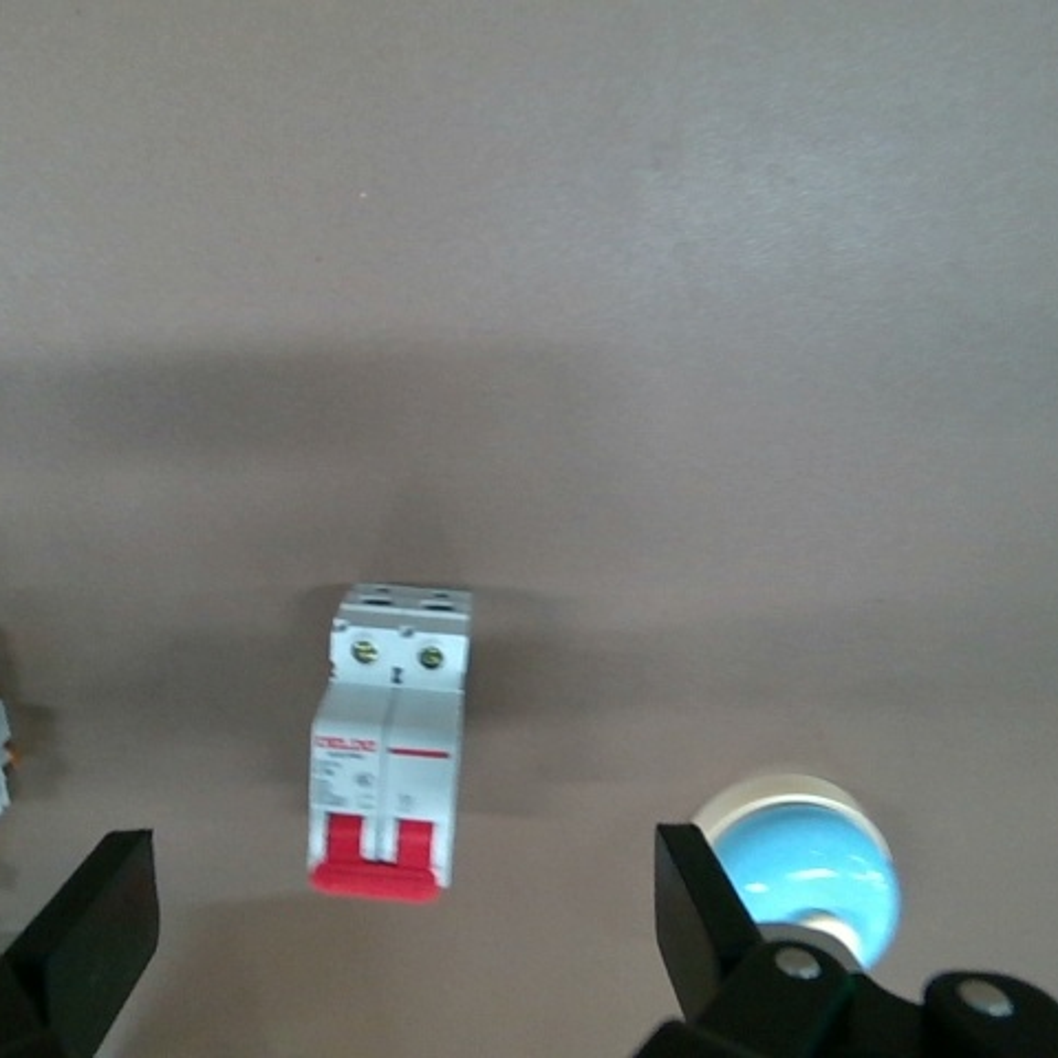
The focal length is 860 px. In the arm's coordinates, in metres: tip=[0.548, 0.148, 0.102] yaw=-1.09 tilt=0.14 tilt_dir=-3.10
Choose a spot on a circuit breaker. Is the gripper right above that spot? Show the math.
Circuit breaker: at (393, 739)
Spot straight below the gripper: (428, 721)
Offset right in the image: about -0.009 m
Offset up in the image: about -0.003 m
Image right, in the arm's axes = (cos(yaw), sin(yaw)) = (cos(-1.09), sin(-1.09)) = (0.462, -0.887)
Image up, in the arm's axes = (-sin(yaw), cos(yaw)) = (0.887, 0.462)
Move = offset right * image right + offset up * image up = -0.009 * (0.462, -0.887) + (-0.003) * (0.887, 0.462) = (-0.007, 0.007) m
New position = tip + move = (0.548, 0.148) + (-0.007, 0.007) = (0.541, 0.155) m
Length of the move = sqrt((-0.007)^2 + 0.007^2) = 0.010 m
Lined up (within 0.02 m)? 0.010 < 0.02, so yes
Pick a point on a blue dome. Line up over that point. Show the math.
Blue dome: at (812, 862)
Spot straight below the gripper: (428, 721)
Offset right in the image: about 0.110 m
Offset up in the image: about -0.061 m
Image right, in the arm's axes = (cos(yaw), sin(yaw)) = (cos(-1.09), sin(-1.09)) = (0.462, -0.887)
Image up, in the arm's axes = (-sin(yaw), cos(yaw)) = (0.887, 0.462)
Move = offset right * image right + offset up * image up = 0.110 * (0.462, -0.887) + (-0.061) * (0.887, 0.462) = (-0.003, -0.126) m
New position = tip + move = (0.548, 0.148) + (-0.003, -0.126) = (0.545, 0.022) m
Length of the move = sqrt((-0.003)^2 + (-0.126)^2) = 0.126 m
Already lined up (within 0.02 m)? 0.126 >= 0.02, so no
